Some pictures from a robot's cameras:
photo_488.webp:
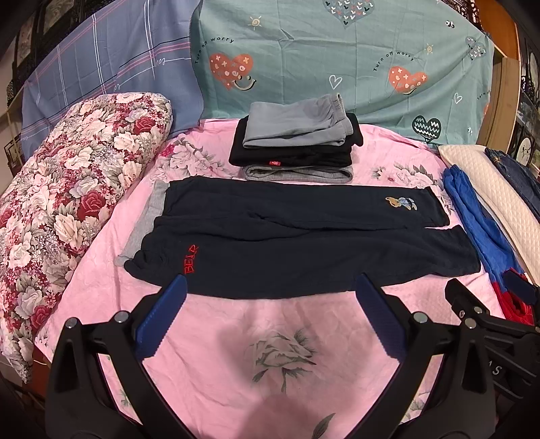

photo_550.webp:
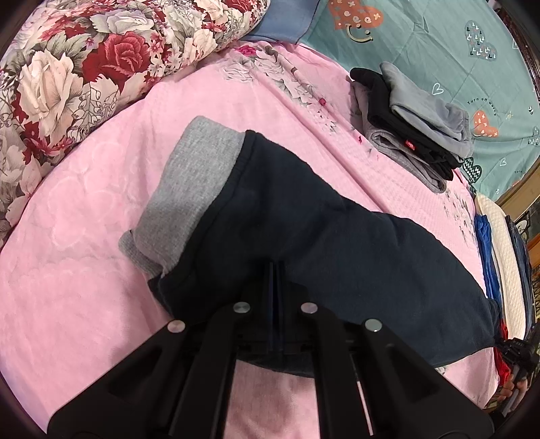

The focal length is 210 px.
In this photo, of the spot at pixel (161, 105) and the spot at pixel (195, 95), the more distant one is the spot at pixel (195, 95).
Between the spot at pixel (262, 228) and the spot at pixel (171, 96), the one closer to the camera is the spot at pixel (262, 228).
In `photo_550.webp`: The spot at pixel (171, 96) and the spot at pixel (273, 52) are 28 centimetres apart.
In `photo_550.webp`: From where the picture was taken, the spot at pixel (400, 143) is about 29 centimetres away.
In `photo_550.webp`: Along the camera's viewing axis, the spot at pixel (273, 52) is 34 centimetres out.
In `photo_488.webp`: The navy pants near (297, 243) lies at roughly 32 centimetres from the camera.
